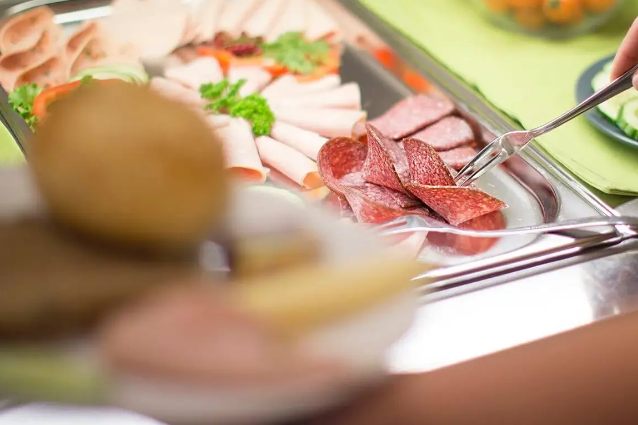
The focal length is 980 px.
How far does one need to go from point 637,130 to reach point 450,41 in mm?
374

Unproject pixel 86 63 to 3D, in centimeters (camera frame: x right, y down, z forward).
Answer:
(-33, -21, 140)

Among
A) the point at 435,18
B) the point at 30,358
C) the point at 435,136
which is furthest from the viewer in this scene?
the point at 435,18

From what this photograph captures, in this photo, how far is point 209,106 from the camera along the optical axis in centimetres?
133

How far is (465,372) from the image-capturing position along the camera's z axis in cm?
57

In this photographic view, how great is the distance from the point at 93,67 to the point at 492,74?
1.85 feet

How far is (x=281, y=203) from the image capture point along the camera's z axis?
58cm

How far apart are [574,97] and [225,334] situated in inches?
38.0

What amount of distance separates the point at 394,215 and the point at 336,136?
0.70 ft

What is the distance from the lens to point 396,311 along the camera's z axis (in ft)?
1.70

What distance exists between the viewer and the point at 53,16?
147 centimetres

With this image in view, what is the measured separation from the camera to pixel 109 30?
147cm

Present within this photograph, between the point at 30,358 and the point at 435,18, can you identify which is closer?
the point at 30,358

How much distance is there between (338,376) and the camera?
1.62 ft

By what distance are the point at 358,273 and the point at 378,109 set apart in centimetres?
88

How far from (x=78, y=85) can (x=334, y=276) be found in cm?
84

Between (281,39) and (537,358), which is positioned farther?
(281,39)

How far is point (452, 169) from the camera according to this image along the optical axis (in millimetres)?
1209

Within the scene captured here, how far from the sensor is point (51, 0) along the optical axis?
1493 mm

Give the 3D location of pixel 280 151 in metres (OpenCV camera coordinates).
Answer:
(-0.05, -0.08, 1.26)

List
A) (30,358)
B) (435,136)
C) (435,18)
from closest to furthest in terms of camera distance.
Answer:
1. (30,358)
2. (435,136)
3. (435,18)

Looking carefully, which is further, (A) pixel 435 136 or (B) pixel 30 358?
(A) pixel 435 136

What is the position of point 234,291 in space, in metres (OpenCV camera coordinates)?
(-0.04, 0.04, 0.50)
